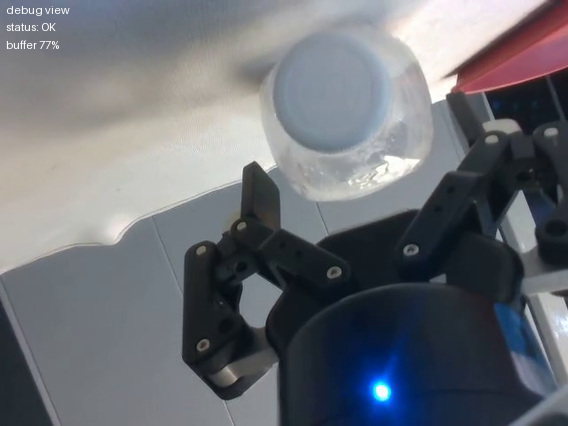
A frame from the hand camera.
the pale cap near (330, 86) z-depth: 5.7 inches
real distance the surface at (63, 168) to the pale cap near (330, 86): 6.6 inches
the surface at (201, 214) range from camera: 48.3 inches
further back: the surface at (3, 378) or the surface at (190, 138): the surface at (3, 378)
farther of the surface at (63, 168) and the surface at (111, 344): the surface at (111, 344)
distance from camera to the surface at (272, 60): 8.4 inches
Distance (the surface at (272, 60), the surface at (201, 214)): 40.6 inches
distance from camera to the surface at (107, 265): 47.7 inches
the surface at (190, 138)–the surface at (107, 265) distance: 38.4 inches
